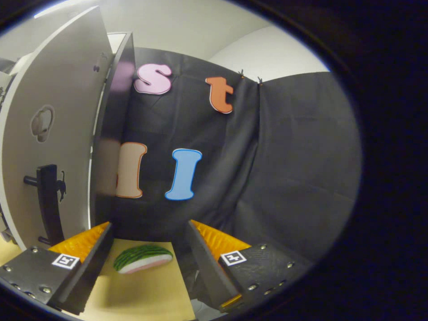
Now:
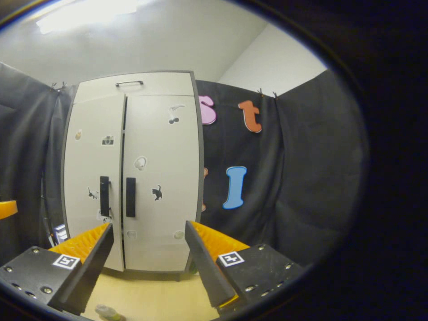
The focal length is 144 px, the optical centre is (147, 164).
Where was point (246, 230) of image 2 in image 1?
hidden
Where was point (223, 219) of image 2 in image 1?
[164, 212]
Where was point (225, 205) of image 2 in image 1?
[168, 195]
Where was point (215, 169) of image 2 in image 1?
[157, 148]
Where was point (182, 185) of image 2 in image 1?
hidden
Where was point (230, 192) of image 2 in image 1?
[176, 179]
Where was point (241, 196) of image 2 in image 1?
[190, 187]
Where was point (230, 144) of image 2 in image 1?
[183, 122]
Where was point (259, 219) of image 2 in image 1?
[213, 218]
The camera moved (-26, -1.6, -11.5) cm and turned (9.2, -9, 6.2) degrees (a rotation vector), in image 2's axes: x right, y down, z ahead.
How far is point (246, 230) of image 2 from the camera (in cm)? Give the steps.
In image 1: hidden, so can't triangulate
Depth ~ 80.8 cm
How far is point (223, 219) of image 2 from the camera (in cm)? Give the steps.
In image 1: (164, 212)
Lens distortion: too large to triangulate
Depth ~ 84.0 cm
